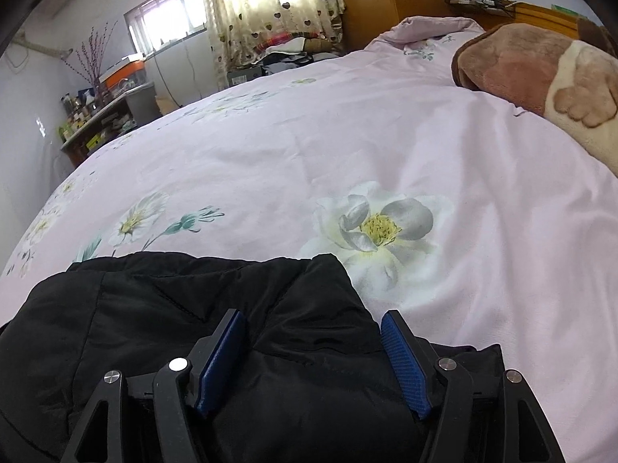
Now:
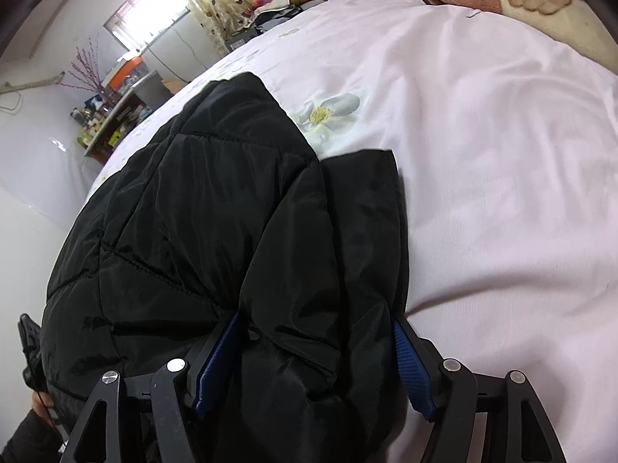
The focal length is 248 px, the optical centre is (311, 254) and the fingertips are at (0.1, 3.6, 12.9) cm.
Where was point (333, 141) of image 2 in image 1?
[405, 289]
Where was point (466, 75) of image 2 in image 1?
[537, 204]
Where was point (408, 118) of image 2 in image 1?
[507, 276]
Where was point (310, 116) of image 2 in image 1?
[362, 223]
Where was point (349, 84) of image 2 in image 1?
[408, 181]
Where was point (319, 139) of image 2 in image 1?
[384, 279]
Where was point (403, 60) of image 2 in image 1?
[480, 173]
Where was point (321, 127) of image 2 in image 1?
[385, 253]
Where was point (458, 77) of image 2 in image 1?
[530, 206]
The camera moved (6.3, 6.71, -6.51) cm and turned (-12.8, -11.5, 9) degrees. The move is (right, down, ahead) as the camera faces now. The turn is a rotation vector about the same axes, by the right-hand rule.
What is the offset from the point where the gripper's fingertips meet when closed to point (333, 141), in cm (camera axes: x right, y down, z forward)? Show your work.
Match in image 1: (405, 289)
Lens distortion: small
Without the rotation = (405, 289) rotated by (12.8, 11.5, -9) degrees = (468, 213)
Disparity in x = 468 - 333 = 135 px
Pixels from centre = 468 - 311 = 157 px
Depth = (focal length * move right - pixels from centre * move ahead) / disparity = (248 * 6.3 - 157 * (-6.51)) / 135 = (1562.4 - (-1022.07)) / 135 = 2584.47 / 135 = 19.1 cm
Right of the camera: about 1.8 cm
Down from the camera: about -9.4 cm
Offset = (right, down, depth) - fingertips = (1.8, -9.4, 19.1) - (0.1, 3.6, 12.9) = (1.7, -13.0, 6.2) cm
Between the fingers? no
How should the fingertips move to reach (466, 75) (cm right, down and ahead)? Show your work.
Match in image 1: (537, 204)
Lens distortion: too large to triangulate
Depth: about 14.7 cm
Right of the camera: about 14.2 cm
Down from the camera: about -16.4 cm
Offset = (right, down, depth) - fingertips = (14.2, -16.4, 14.7) - (0.1, 3.6, 12.9) = (14.1, -20.0, 1.8) cm
Between the fingers? no
